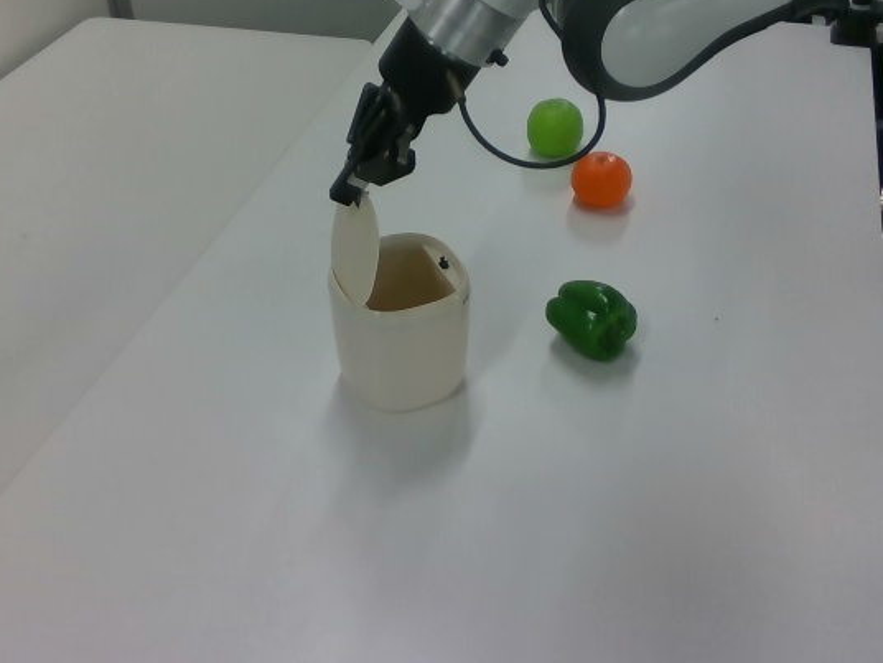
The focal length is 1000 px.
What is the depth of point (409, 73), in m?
0.807
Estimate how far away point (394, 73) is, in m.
0.814
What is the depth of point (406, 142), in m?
0.829
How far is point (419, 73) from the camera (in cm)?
80.3
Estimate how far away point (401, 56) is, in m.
0.809
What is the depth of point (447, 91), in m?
0.814
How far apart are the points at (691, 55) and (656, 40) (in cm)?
3.2
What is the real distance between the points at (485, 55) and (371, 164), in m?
0.130
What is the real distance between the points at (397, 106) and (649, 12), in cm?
23.2
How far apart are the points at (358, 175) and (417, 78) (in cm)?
10.3
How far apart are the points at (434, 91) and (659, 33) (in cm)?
19.2
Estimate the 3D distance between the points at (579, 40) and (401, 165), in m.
0.184
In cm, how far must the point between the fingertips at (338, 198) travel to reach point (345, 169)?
3.2
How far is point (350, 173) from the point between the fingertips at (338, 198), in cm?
3.4
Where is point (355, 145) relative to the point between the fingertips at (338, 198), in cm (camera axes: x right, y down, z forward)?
1.5, -4.5, -2.5
